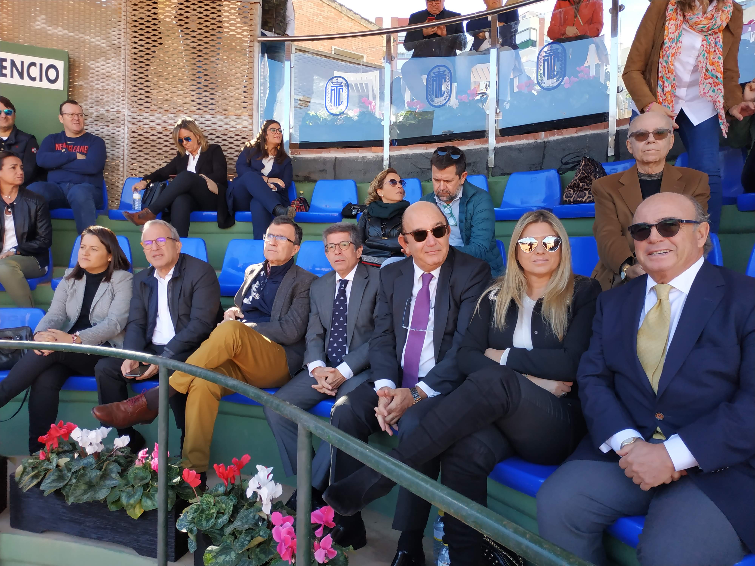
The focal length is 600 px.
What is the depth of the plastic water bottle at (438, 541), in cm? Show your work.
Edges: (439, 510), (445, 565)
Real size ~ 19.2 cm
Size in the image = sqrt((445 - 439)**2 + (565 - 510)**2) = 55 px
Depth = focal length * real size / size in the image = 600 * 19.2 / 55 = 209.5 cm
